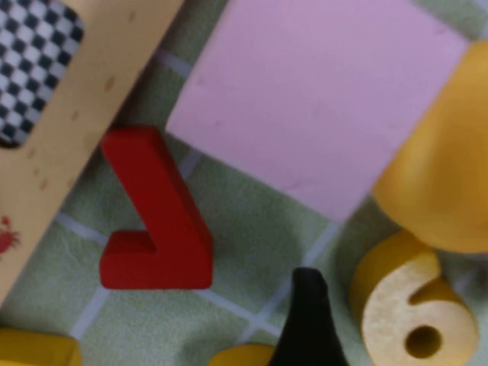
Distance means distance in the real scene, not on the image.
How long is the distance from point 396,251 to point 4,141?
4.04 inches

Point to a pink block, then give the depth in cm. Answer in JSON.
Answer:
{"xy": [321, 100], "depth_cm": 7.7}

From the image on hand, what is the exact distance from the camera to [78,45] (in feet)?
0.345

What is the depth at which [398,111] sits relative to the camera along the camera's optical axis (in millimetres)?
79

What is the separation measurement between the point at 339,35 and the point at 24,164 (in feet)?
0.257

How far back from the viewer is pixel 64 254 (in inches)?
5.22

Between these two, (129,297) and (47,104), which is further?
(129,297)

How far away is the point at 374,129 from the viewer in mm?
79

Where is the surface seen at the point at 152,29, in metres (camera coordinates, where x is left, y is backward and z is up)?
(0.020, -0.101, 0.034)

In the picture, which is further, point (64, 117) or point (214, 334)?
point (214, 334)

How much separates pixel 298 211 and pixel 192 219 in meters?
0.030

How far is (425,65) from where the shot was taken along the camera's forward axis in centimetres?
7.6

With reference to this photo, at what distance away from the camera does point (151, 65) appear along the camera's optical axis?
0.365 feet

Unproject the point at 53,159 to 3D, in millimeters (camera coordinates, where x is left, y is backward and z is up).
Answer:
(45, -110, 7)

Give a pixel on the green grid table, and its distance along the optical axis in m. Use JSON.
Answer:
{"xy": [251, 229], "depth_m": 0.129}

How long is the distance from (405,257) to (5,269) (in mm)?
102

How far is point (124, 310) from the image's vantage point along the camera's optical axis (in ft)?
0.456

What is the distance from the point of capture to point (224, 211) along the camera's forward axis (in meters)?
0.127
